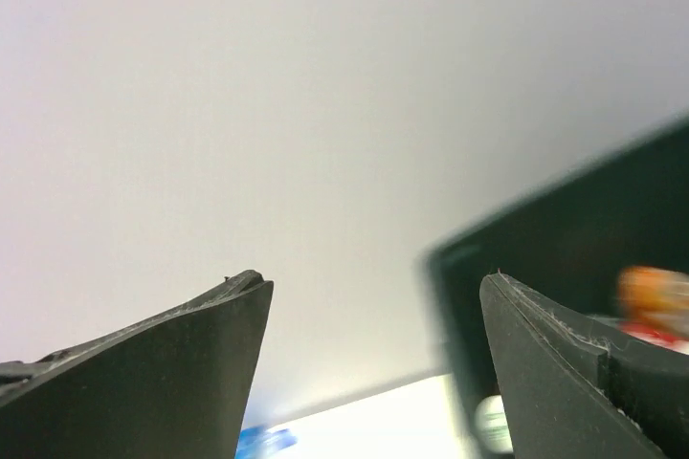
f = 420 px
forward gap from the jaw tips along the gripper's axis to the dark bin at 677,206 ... 0.169 meters.
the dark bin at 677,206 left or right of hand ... Right.
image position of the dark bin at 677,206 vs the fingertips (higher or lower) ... Higher.
